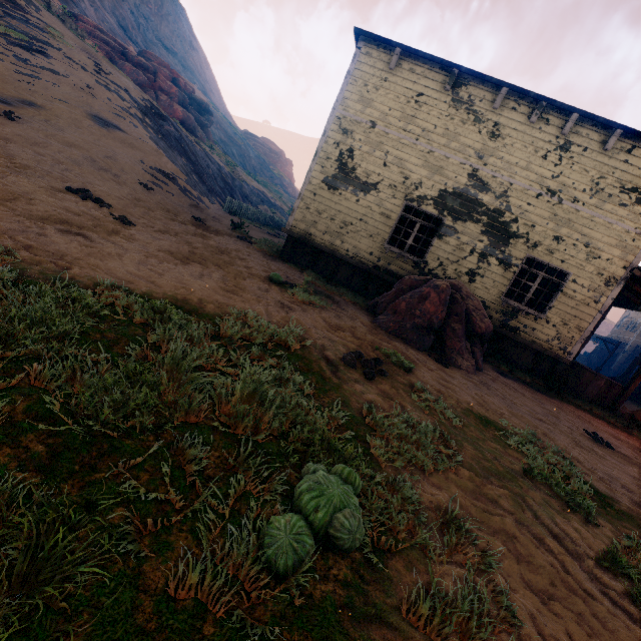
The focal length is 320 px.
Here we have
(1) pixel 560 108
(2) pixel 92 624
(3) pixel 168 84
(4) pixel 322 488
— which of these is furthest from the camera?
(3) pixel 168 84

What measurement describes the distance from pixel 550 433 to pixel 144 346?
6.29m

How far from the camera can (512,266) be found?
32.3 feet

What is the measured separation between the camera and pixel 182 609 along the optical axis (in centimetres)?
116

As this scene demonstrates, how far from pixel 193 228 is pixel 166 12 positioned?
73.8 m

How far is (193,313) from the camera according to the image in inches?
147

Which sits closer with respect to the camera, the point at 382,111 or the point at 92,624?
the point at 92,624

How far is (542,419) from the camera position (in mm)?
6078

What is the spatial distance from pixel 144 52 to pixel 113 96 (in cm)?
2326

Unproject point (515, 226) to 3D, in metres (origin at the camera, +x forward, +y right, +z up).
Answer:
(9.64, 5.86, 2.82)

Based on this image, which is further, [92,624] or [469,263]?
[469,263]

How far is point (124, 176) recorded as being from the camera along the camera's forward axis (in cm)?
1006

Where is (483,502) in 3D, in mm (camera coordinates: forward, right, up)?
(2713, 1378, -1539)

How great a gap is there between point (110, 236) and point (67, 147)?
22.0 feet

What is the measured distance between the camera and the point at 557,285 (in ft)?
32.2

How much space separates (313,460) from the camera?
2281 mm

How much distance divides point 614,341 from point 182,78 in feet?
184

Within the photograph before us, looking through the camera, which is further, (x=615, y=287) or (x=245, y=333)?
(x=615, y=287)

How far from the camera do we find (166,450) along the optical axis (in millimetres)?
1771

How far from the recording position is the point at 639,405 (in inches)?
706

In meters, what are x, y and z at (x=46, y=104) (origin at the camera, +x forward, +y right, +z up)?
(11.17, -9.55, 7.52)

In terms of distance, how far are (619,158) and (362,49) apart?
797 cm

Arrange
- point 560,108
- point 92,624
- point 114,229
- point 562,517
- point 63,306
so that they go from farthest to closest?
point 560,108 → point 114,229 → point 562,517 → point 63,306 → point 92,624
